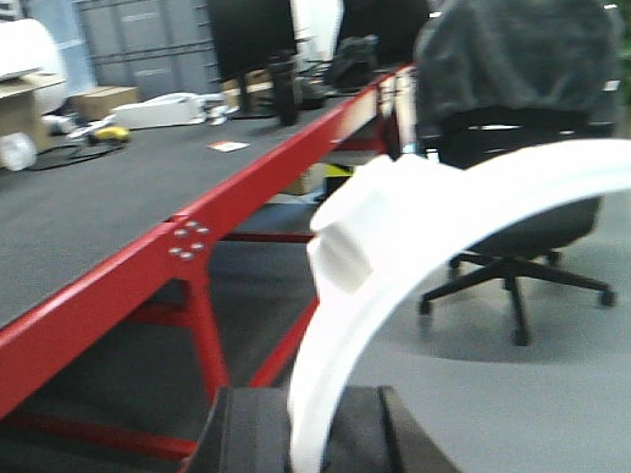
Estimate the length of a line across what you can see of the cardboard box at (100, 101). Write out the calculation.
Physical span ≈ 25.1 cm
Opposite edges: (77, 111), (137, 88)
Span in the image = sqrt((137 - 77)^2 + (111 - 88)^2) = 64 px
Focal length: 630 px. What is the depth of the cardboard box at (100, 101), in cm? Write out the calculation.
Distance = focal length * physical span / span in the image = 630 * 25.1 / 64 = 247.1 cm
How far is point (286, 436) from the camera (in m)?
0.096
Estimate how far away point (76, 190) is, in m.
1.521
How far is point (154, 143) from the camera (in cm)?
190.6
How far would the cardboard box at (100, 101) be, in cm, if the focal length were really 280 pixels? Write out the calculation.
Distance = focal length * physical span / span in the image = 280 * 25.1 / 64 = 109.8 cm
